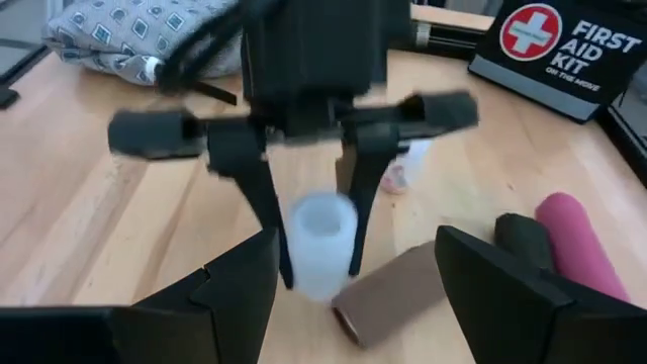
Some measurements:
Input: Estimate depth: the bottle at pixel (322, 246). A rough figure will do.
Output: About 15 centimeters
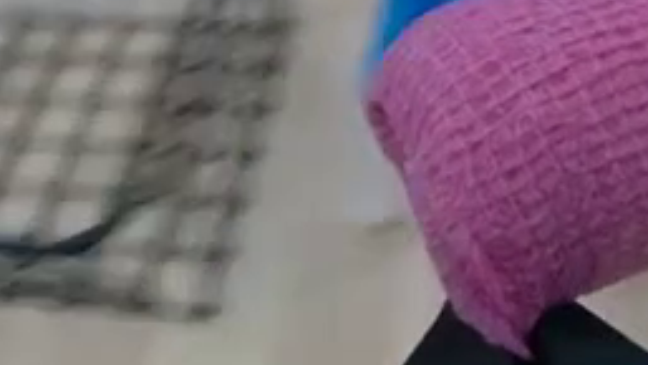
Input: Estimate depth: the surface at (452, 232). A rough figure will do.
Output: About 9 centimeters
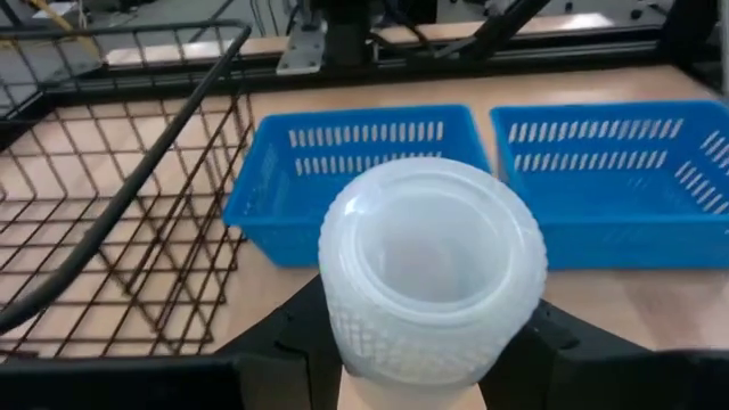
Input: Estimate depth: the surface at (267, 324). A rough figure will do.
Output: About 7 centimeters
